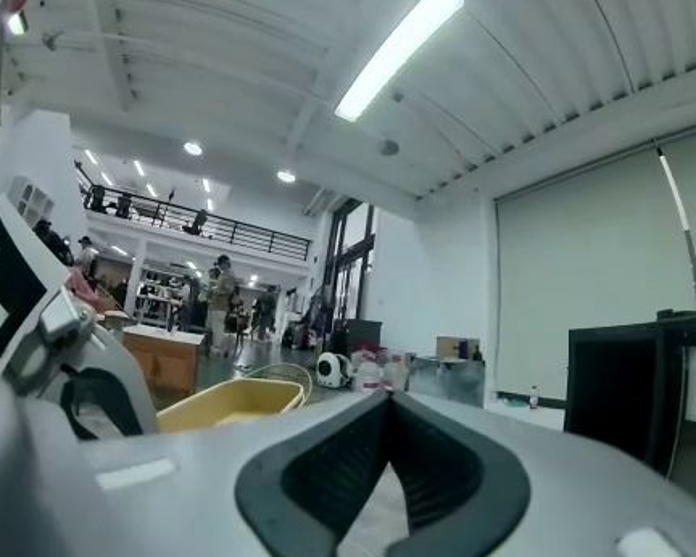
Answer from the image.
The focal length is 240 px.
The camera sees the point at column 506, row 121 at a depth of 5.5 ft.
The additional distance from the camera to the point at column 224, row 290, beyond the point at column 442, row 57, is 8.2 ft.
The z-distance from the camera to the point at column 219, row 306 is 12.3 ft.
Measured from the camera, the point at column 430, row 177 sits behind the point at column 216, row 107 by 2.4 ft.
